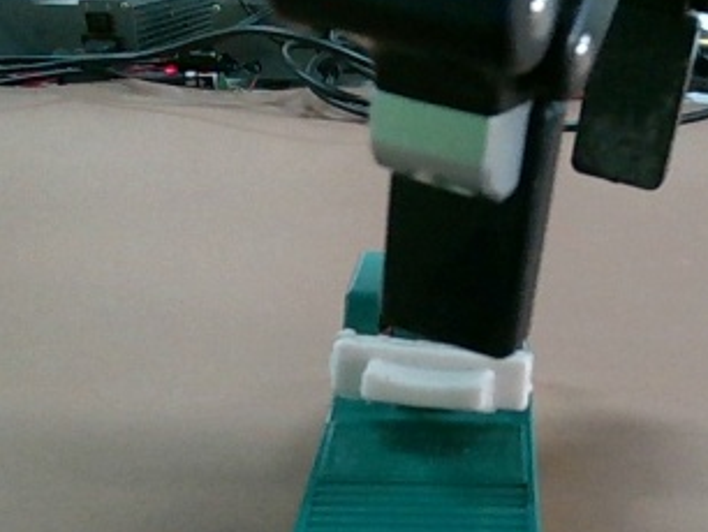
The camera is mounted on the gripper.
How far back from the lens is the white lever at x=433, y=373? 6.6 in
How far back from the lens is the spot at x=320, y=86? 23.0 in
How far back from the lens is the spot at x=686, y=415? 9.2 in
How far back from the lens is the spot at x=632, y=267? 13.2 in
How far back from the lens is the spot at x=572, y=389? 9.8 in
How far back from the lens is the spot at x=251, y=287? 13.1 in
